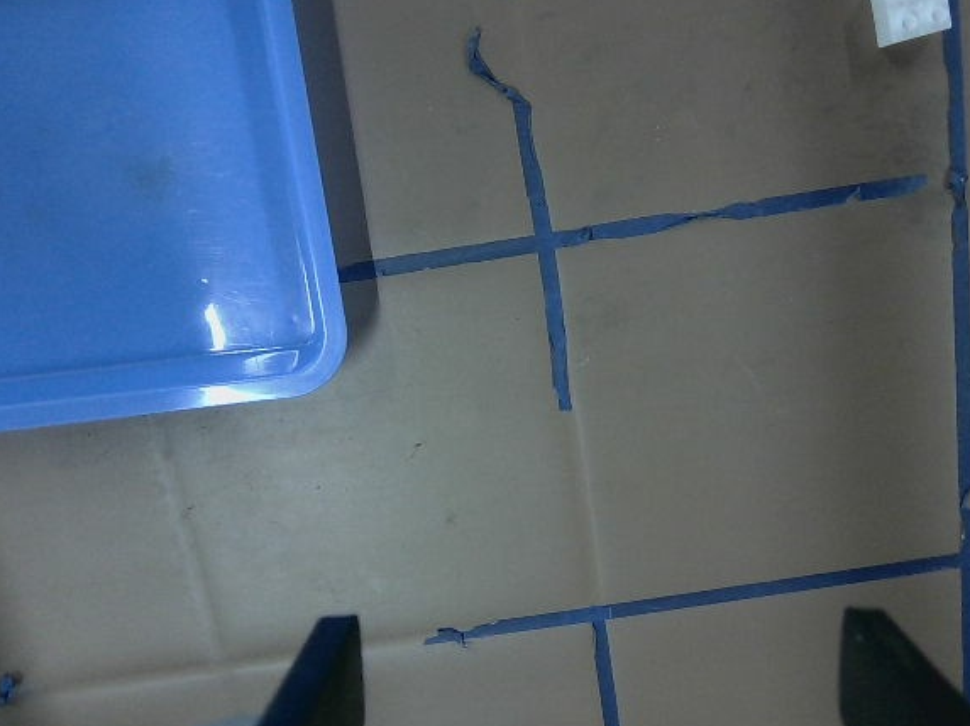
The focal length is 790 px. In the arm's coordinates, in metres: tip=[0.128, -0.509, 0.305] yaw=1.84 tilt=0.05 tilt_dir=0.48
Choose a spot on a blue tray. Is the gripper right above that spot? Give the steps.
Blue tray: at (165, 261)
Spot straight below the gripper: (554, 361)
Gap right in the picture: about -0.222 m
Gap up in the picture: about 0.064 m
Picture right, in the arm's axes = (cos(yaw), sin(yaw)) = (cos(1.84), sin(1.84)) = (-0.266, 0.964)
Picture up, in the arm's axes = (-sin(yaw), cos(yaw)) = (-0.964, -0.266)
Move = gap right * picture right + gap up * picture up = -0.222 * (-0.266, 0.964) + 0.064 * (-0.964, -0.266) = (-0.003, -0.231) m
New position = tip + move = (0.128, -0.509) + (-0.003, -0.231) = (0.125, -0.740) m
Distance to move = sqrt((-0.003)^2 + (-0.231)^2) = 0.231 m
Lined up (within 0.02 m)? 0.231 >= 0.02, so no
